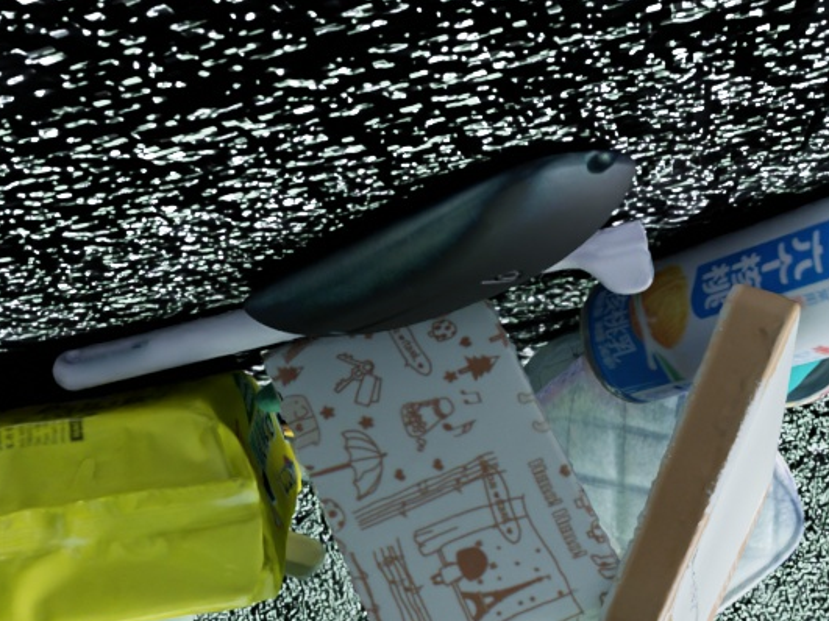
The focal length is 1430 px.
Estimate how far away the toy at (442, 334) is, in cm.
56.1
